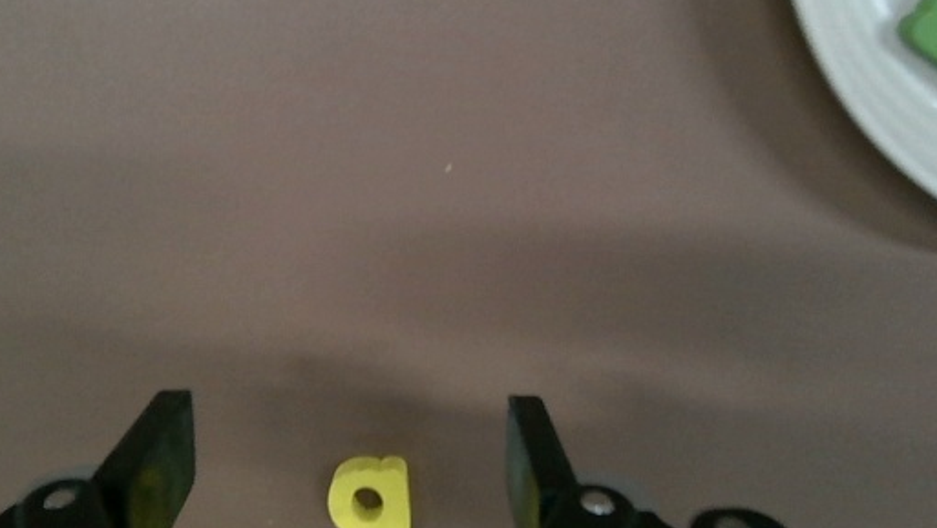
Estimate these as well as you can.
Q: relative position of the yellow letter @ x=369, y=497 wrt fingertips in gripper coords
Tell me briefly.
A: Looks like 0.2 cm to the right, 5.2 cm down and 5.4 cm forward.
